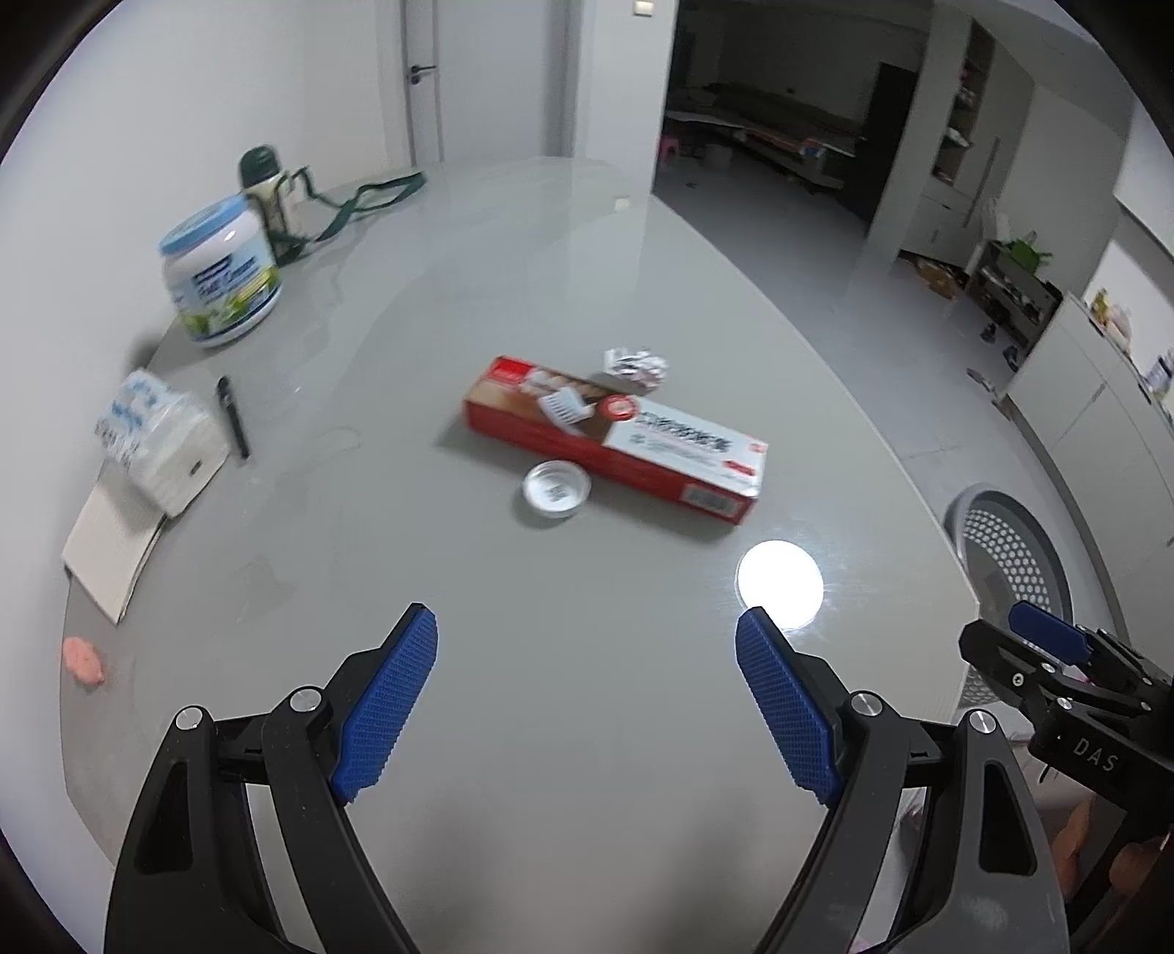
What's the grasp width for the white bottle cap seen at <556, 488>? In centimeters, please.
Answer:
About 4.2 centimetres.
